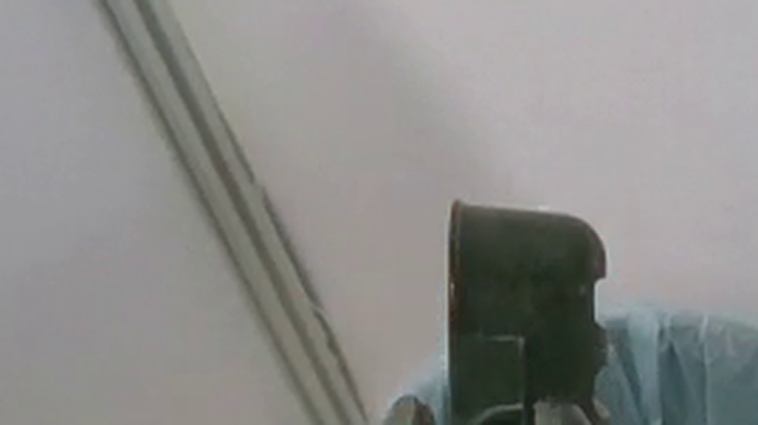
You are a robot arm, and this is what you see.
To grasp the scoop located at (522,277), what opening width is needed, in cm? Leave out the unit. 2.4
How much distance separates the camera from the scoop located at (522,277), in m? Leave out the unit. 0.183
